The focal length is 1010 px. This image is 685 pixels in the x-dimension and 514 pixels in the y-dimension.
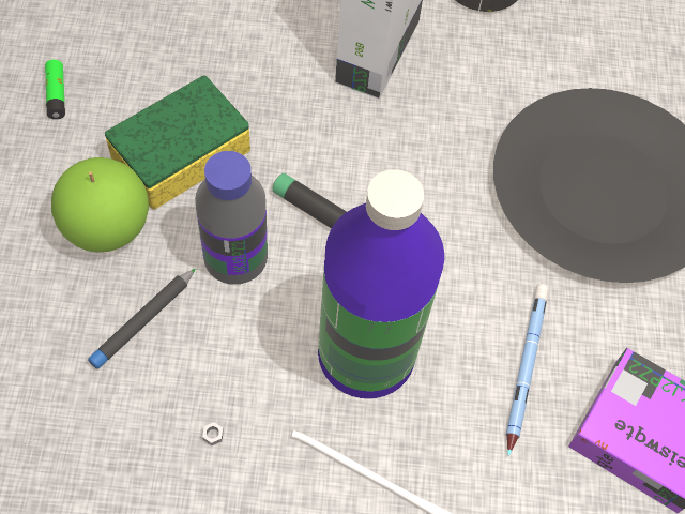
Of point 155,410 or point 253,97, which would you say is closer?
point 155,410

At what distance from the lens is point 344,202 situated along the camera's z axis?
0.777 metres

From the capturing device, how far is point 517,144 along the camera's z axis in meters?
0.797

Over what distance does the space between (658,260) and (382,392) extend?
0.770 feet

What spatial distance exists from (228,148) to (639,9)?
1.289 ft

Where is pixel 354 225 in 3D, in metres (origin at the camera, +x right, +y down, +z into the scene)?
(0.007, -0.018, 0.560)

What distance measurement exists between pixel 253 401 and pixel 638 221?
0.328 meters

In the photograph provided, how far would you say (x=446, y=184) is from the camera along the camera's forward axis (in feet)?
2.592

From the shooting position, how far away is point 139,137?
0.752 meters

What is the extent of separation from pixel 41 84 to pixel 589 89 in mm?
447

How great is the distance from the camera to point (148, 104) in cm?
81.3

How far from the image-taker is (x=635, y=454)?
2.176ft

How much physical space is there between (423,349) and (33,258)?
294 millimetres

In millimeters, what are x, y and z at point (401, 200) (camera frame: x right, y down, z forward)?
(31, -30, 528)

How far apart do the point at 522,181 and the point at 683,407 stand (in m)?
0.210

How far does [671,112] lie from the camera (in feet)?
2.739

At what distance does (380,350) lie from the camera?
62.7 centimetres

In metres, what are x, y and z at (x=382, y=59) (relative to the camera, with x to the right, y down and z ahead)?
(0.031, -0.154, 0.782)

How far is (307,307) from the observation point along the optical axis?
0.733m

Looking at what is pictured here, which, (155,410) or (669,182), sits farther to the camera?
(669,182)
